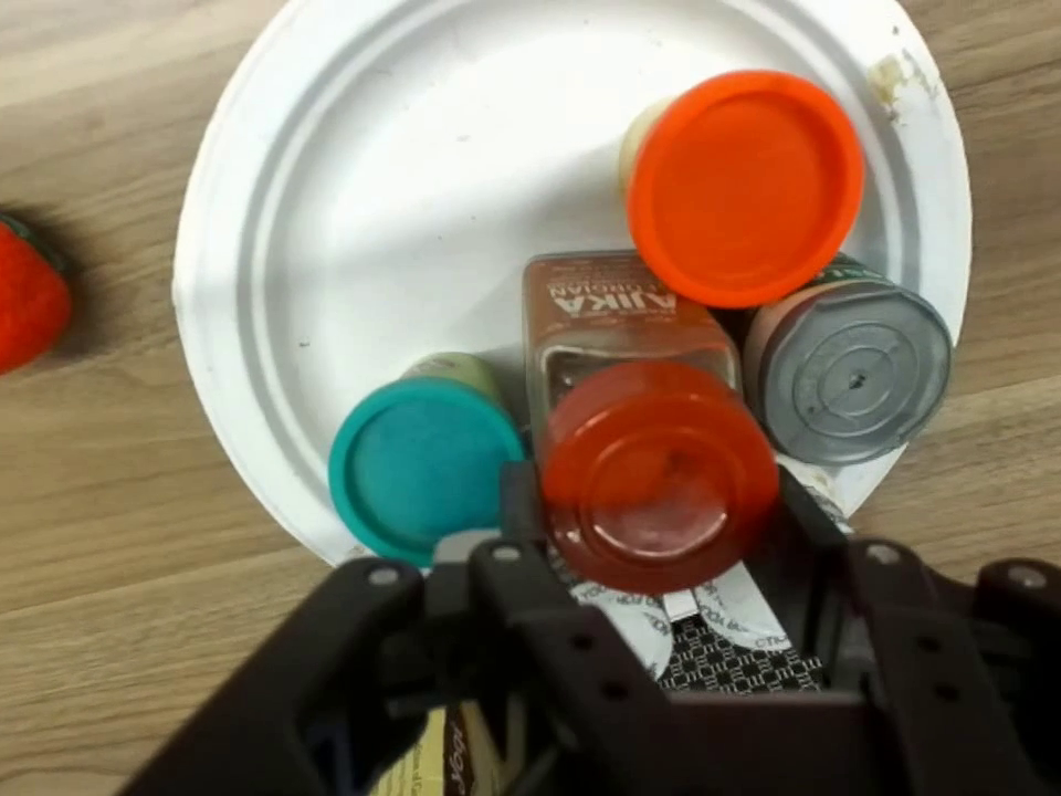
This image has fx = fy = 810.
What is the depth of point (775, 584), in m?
0.15
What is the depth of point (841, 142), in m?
0.17
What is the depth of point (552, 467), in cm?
14.8
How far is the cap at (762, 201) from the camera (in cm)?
18.9
